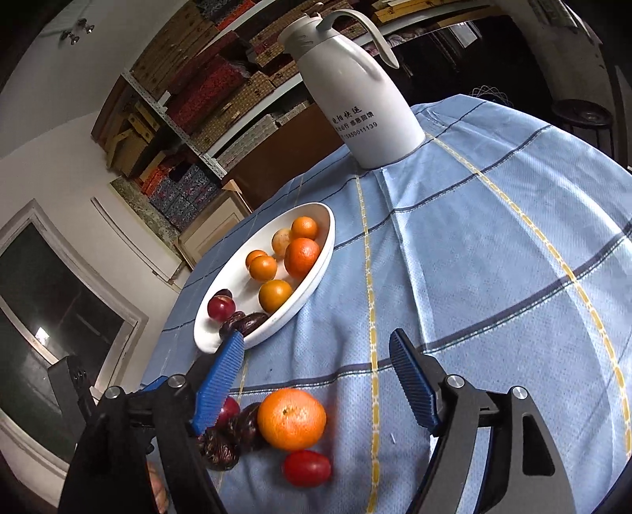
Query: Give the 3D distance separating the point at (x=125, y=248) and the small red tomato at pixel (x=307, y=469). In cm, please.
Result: approx. 163.0 cm
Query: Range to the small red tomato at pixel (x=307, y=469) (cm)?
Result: approx. 11.1 cm
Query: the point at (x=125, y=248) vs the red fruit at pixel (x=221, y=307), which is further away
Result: the point at (x=125, y=248)
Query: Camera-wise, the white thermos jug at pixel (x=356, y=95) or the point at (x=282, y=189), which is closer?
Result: the white thermos jug at pixel (x=356, y=95)
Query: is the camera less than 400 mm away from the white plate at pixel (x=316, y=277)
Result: yes
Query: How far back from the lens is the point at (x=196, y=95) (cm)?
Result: approx. 84.5 cm
